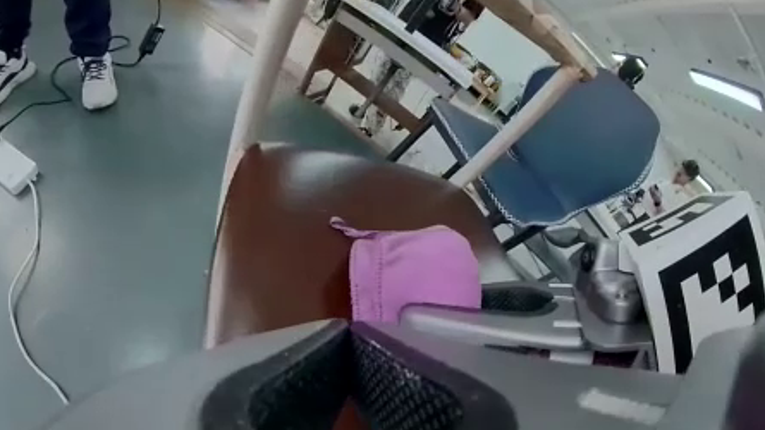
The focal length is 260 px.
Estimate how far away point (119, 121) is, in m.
0.616
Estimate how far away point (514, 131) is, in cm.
32.6
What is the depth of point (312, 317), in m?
0.171
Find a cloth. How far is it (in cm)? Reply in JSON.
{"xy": [408, 272], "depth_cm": 15.9}
